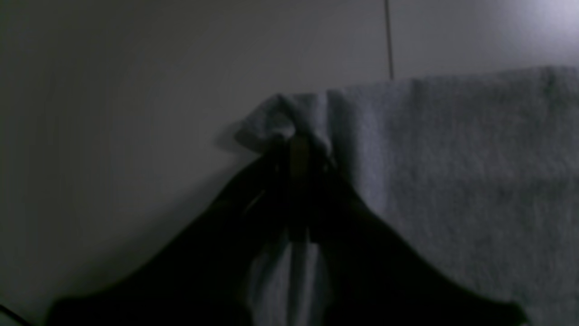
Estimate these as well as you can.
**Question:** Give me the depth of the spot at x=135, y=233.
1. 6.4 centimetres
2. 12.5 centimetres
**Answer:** 2

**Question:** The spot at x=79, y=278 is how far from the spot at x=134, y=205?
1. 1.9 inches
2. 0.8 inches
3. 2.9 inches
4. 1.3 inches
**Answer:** 1

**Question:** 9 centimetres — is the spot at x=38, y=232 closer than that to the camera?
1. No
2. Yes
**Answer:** 1

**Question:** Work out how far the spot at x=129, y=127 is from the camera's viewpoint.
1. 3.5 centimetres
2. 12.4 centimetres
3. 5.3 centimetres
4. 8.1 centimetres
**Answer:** 2

